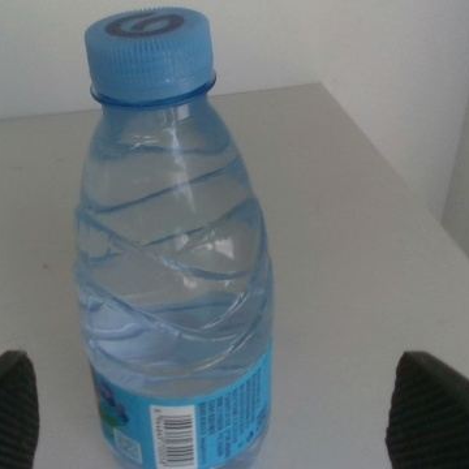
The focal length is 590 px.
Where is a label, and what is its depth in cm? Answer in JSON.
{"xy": [171, 434], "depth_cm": 19.1}
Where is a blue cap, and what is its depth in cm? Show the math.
Location: (147, 44)
Edges: (89, 63), (210, 46)
Size in pixels = sqrt((210 - 89)**2 + (63 - 46)**2) = 122 px
True size ~ 3.0 cm
Distance from the camera = focal length * true size / size in pixels = 590 * 3.0 / 122 = 14.5 cm
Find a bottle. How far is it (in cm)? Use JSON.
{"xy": [173, 261], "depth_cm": 16.3}
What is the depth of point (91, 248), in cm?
17.0
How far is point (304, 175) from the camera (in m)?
0.421
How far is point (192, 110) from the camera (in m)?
0.149
